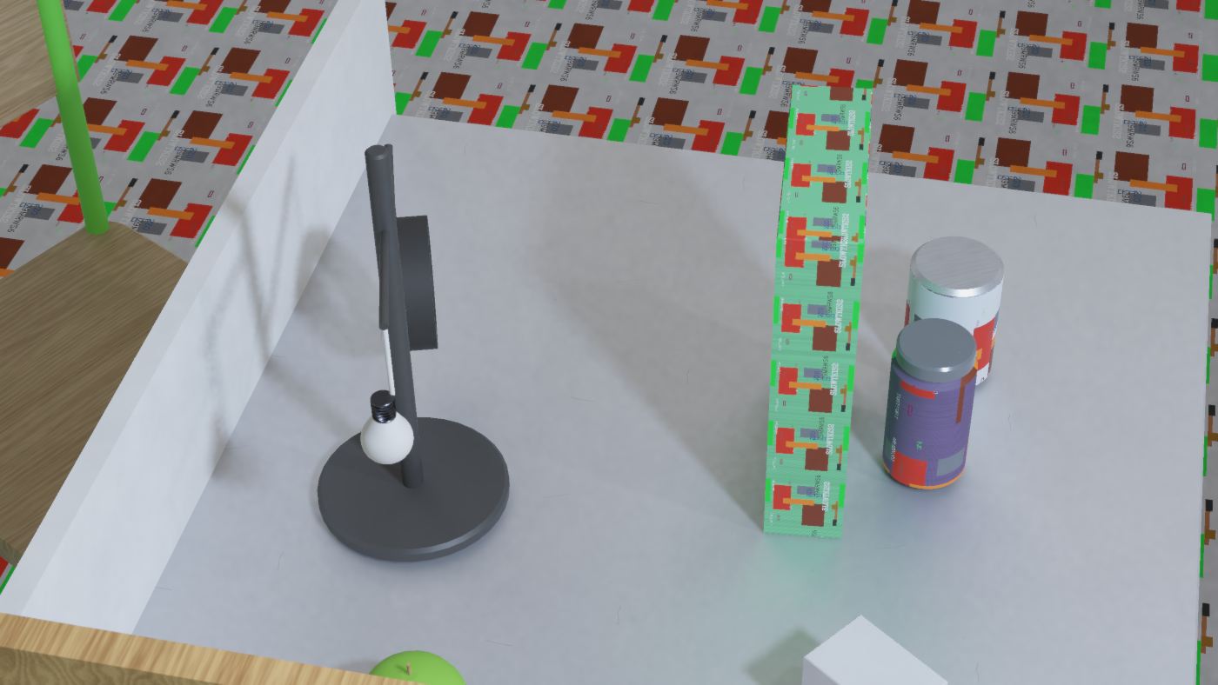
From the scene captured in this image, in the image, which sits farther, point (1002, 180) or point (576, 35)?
point (576, 35)

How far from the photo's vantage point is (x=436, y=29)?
3.82m

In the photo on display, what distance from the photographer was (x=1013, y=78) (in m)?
3.68

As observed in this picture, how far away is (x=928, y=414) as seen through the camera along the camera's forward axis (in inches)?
64.55

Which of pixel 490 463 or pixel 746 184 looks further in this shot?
pixel 746 184

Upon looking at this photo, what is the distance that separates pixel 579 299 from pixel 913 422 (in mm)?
353

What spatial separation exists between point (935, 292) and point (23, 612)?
2.406 ft

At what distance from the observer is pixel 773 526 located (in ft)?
5.46

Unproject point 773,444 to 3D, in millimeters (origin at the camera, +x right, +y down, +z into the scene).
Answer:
(121, 75, 1605)

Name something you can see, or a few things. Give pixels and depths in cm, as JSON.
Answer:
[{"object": "box", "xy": [816, 309], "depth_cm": 151.2}]

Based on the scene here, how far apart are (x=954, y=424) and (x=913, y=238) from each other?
12.48 inches

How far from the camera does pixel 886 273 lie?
6.214 feet

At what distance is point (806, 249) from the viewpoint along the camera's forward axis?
4.847ft

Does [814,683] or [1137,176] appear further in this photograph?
[1137,176]

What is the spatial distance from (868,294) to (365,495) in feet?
1.57

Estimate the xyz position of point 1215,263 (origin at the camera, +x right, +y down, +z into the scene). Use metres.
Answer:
(0.921, -0.120, 3.318)

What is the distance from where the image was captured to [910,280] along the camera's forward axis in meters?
1.74

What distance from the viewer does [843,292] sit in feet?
4.92
